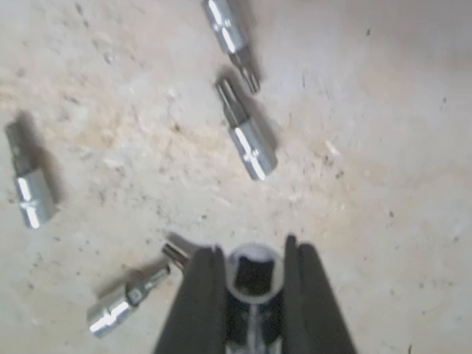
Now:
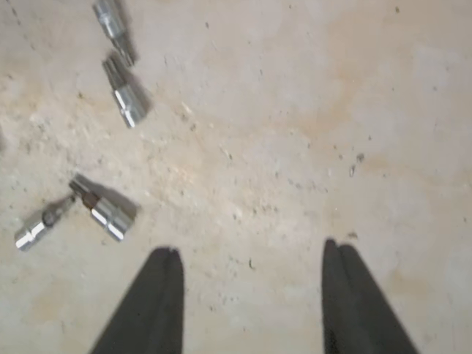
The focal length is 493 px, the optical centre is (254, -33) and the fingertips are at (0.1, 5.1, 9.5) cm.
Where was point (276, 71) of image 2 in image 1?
[467, 99]
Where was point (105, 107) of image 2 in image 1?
[213, 145]
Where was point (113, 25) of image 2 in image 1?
[233, 34]
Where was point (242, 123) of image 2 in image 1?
[411, 170]
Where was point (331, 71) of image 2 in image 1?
out of view
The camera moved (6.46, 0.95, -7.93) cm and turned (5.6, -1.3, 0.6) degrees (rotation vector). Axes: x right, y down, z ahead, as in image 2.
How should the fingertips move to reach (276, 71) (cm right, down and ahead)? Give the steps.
Same point in image 1: (467, 99)
Lens distortion: small
Corrected for the turn = (467, 99) rotated by (-5.6, 1.3, -0.6) degrees = (489, 151)
Disparity in x = 489 - 276 = 213 px
Pixels from centre = 489 - 254 = 235 px
Depth = (focal length · move right - pixels from centre · move ahead) / disparity = (493 · 6.46 - 235 · (-7.93)) / 213 = (3184.78 - (-1863.55)) / 213 = 5048.33 / 213 = 23.7 cm
Right of the camera ≈ 1.1 cm
Down from the camera ≈ 4.7 cm
Offset = (right, down, depth) - fingertips = (1.1, 4.7, 23.7) - (0.1, 5.1, 9.5) = (1.0, -0.4, 14.2) cm
Is that point where the fingertips would close? no
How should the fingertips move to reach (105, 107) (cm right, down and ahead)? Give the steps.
Same point in image 1: (213, 145)
Lens distortion: small
Corrected for the turn = (213, 145) rotated by (-5.6, 1.3, -0.6) degrees = (225, 202)
Disparity in x = 225 - 105 = 120 px
Pixels from centre = 225 - 254 = -29 px
Depth = (focal length · move right - pixels from centre · move ahead) / disparity = (493 · 6.46 - (-29) · (-7.93)) / 120 = (3184.78 - 229.97) / 120 = 2954.81 / 120 = 24.6 cm
Right of the camera ≈ -7.5 cm
Down from the camera ≈ 6.5 cm
Offset = (right, down, depth) - fingertips = (-7.5, 6.5, 24.6) - (0.1, 5.1, 9.5) = (-7.6, 1.4, 15.1) cm
Is that point where the fingertips would close? no
